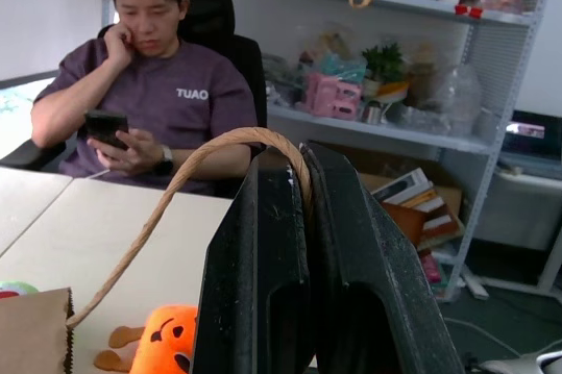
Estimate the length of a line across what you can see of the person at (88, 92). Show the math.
Physical span ≈ 42.3 cm
Endpoints: (31, 123), (185, 42)
Apparent span = √((185 - 31)² + (123 - 42)²) = 174 px
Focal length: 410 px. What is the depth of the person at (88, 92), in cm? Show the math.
Distance from the camera = focal length · physical span / apparent span = 410 · 42.3 / 174 = 99.7 cm
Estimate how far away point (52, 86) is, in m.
0.999
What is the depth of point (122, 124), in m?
0.797
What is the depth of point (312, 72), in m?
1.608
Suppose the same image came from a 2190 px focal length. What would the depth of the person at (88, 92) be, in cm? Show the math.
Distance from the camera = focal length · physical span / apparent span = 2190 · 42.3 / 174 = 532.4 cm
